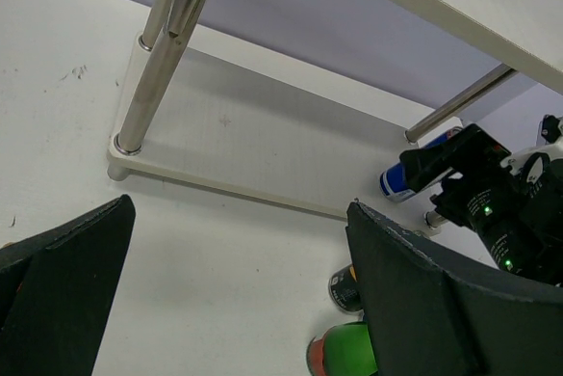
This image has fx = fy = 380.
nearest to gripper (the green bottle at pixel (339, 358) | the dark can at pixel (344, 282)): the green bottle
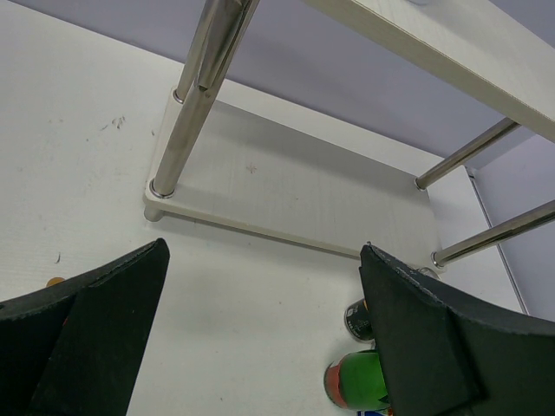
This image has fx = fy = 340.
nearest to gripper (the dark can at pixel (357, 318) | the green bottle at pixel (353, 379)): the green bottle
